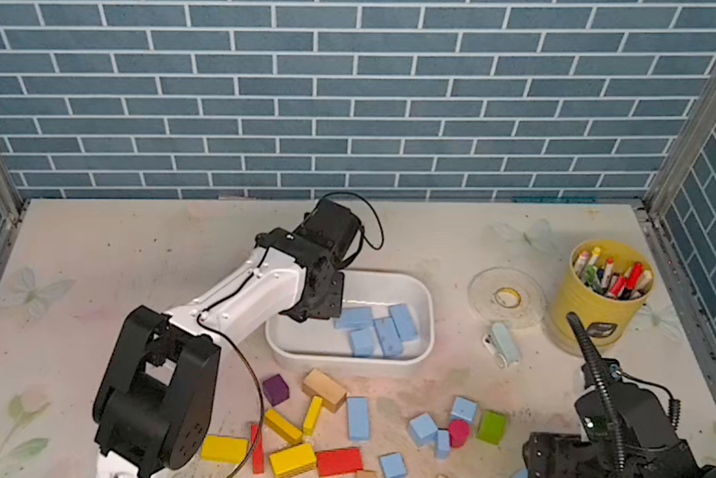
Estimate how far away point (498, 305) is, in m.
1.089
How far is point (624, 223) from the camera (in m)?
1.228
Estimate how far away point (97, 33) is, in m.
1.010
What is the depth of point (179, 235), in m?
1.206
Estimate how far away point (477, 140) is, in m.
1.167
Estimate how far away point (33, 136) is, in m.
1.161
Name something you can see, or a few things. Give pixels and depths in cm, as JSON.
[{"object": "blue long block", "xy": [405, 328], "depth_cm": 105.4}, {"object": "blue thin tilted block", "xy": [391, 344], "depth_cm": 103.1}, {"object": "blue cube", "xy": [363, 342], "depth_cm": 102.9}, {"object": "blue upright long block", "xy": [357, 407], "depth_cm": 96.7}, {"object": "tan wooden block", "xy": [318, 384], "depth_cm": 97.7}, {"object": "clear tape roll", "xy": [507, 297], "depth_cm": 110.2}]
